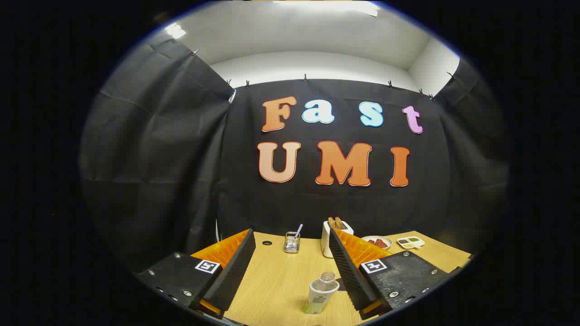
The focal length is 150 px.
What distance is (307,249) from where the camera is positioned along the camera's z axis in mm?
631

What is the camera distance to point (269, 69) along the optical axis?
1.196 meters

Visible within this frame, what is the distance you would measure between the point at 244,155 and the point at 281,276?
870 mm

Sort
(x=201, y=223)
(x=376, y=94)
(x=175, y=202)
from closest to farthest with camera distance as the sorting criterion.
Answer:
(x=175, y=202), (x=201, y=223), (x=376, y=94)

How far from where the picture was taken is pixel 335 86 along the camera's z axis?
1011 millimetres

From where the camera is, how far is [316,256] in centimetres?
55.0

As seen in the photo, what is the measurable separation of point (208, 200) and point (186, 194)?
17.6 centimetres

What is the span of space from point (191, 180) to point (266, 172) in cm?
48.6

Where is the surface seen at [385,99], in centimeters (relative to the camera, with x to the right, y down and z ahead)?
(77.2, -67.2, 94.3)

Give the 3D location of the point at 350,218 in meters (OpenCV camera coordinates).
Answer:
(0.346, 0.350, 0.829)

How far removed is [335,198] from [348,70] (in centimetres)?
140.7

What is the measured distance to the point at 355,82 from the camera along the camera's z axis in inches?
39.87

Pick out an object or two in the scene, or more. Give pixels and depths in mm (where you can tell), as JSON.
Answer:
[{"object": "divided dish", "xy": [411, 243]}, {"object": "straw-like stick", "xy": [298, 230]}, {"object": "small clear bottle", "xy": [321, 294]}, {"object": "wooden table", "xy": [276, 276], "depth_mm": 398}]

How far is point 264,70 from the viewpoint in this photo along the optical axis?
119.9 centimetres

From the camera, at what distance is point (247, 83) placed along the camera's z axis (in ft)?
3.760

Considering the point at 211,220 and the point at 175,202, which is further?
the point at 211,220

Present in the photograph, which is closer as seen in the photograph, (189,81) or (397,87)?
(189,81)

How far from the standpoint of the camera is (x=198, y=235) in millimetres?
698
